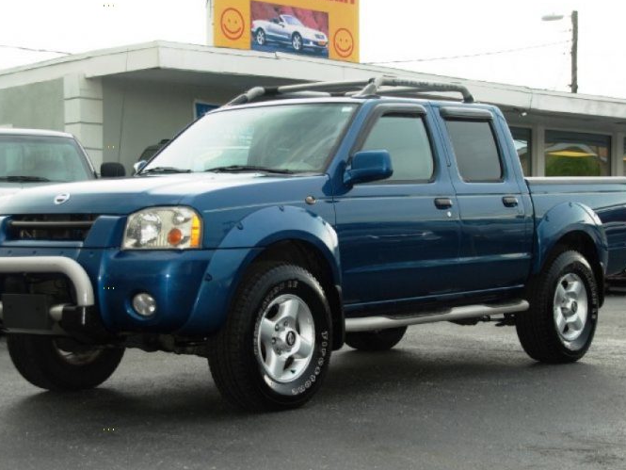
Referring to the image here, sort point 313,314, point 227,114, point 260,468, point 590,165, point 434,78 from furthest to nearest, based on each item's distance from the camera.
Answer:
point 590,165 > point 434,78 > point 227,114 > point 313,314 > point 260,468

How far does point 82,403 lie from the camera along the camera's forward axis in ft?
23.4

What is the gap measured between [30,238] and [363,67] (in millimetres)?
16809

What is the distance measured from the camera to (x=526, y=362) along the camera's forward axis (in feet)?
30.0

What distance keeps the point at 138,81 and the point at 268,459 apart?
16.7 meters

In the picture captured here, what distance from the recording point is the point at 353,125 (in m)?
7.50

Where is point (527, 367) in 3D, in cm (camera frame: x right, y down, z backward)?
(157, 97, -883)

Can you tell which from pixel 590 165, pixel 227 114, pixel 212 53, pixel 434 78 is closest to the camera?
pixel 227 114

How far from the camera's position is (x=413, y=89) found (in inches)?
343

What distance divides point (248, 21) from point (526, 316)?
20.7 m

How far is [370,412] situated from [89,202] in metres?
1.95

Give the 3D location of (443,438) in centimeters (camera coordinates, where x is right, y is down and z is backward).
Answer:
(66, 102, -607)

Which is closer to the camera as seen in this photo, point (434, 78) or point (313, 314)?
point (313, 314)

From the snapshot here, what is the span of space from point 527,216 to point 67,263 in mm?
3729

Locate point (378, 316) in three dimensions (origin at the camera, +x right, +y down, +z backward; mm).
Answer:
(415, 510, -7604)

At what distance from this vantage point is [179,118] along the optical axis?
22.2 meters

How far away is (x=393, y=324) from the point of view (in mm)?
7429

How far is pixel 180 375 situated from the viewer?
8340mm

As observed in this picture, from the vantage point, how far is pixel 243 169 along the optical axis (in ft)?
24.1

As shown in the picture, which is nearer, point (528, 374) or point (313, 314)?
point (313, 314)

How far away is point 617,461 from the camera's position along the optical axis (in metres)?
5.58

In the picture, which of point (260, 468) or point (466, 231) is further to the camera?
point (466, 231)

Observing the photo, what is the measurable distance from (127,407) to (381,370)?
7.40 feet
